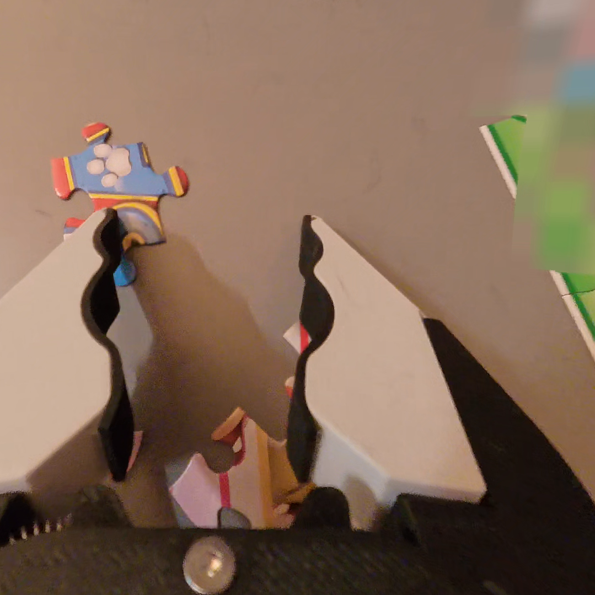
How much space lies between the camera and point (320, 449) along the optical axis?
0.075m

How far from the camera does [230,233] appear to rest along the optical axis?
151 millimetres

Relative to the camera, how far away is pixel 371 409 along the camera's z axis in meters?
0.078

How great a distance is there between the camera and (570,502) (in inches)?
2.78

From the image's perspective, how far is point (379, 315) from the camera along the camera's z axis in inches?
3.84

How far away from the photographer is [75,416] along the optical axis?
0.221ft

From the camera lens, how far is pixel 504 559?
6.3cm
